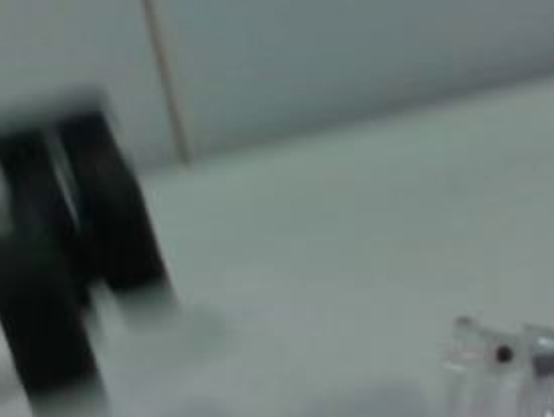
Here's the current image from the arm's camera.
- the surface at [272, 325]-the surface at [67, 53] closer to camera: surface at [272, 325]
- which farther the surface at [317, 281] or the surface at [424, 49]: surface at [424, 49]
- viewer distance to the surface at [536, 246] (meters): 0.57
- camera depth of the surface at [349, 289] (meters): 0.57
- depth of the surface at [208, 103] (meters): 0.71
